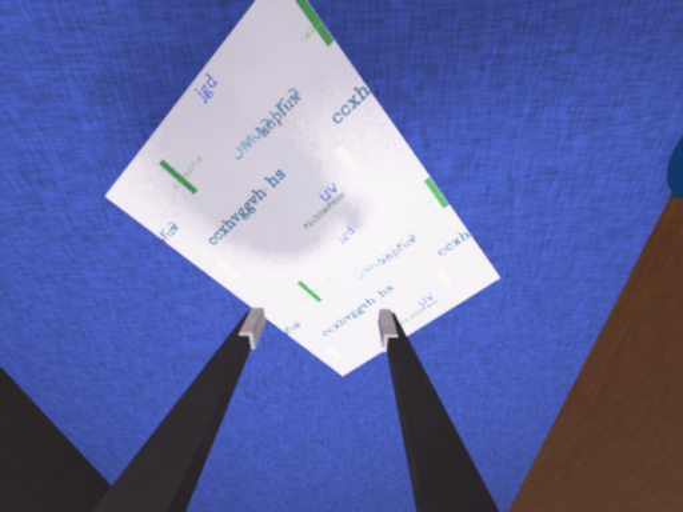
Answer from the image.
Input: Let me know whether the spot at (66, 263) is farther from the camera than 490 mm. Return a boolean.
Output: False
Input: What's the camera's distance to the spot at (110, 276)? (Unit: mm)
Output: 252 mm.
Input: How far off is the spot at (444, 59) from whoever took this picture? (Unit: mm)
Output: 183 mm.
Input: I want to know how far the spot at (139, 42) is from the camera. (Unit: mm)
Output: 173 mm.
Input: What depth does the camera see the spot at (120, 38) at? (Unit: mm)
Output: 172 mm.
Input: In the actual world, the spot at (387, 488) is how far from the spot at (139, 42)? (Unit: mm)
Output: 651 mm.
